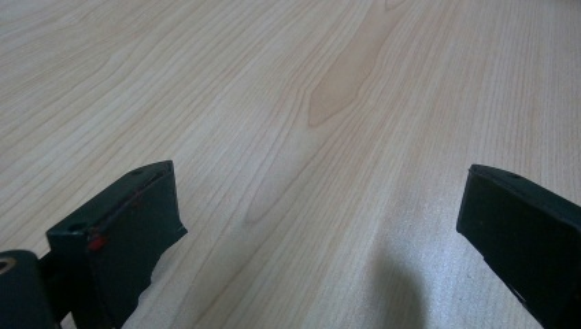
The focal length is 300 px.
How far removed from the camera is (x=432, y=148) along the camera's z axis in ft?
0.47

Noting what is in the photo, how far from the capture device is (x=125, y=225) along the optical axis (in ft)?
0.20

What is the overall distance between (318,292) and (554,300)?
6.5 cm

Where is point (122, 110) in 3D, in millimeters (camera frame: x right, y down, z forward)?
(-88, -28, 154)

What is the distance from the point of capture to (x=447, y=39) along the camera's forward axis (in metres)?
0.20

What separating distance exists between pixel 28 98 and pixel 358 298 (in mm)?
192

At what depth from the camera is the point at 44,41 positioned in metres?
0.19

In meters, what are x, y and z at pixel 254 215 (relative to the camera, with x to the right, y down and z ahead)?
(-0.015, 0.021, 0.122)

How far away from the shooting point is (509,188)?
7.2 centimetres

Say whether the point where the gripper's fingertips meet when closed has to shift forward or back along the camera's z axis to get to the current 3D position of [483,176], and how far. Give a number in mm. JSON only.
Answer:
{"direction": "back", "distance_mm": 34}

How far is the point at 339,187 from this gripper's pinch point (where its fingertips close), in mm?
21

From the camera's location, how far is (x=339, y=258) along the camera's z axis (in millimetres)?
113

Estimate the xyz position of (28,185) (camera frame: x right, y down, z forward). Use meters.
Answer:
(-0.114, 0.009, 0.128)

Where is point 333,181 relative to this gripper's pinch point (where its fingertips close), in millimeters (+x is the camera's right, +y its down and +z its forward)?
(10, 0, 19)

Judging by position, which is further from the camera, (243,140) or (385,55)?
(385,55)

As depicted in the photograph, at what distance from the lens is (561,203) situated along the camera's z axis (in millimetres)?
65

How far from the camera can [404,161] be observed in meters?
0.14

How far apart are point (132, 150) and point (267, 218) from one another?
0.243ft

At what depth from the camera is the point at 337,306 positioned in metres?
0.10

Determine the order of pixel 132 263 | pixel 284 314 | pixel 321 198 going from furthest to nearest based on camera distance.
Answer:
pixel 321 198 > pixel 284 314 > pixel 132 263

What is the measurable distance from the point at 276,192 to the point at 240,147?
0.099 feet

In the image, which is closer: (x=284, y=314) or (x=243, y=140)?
(x=284, y=314)

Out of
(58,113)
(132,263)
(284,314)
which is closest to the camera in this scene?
(132,263)

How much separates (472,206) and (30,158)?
0.590 ft

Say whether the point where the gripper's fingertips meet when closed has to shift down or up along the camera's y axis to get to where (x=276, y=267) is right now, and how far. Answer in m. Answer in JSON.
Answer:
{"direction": "down", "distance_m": 0.031}

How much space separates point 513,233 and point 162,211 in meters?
0.09

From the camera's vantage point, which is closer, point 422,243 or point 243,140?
point 422,243
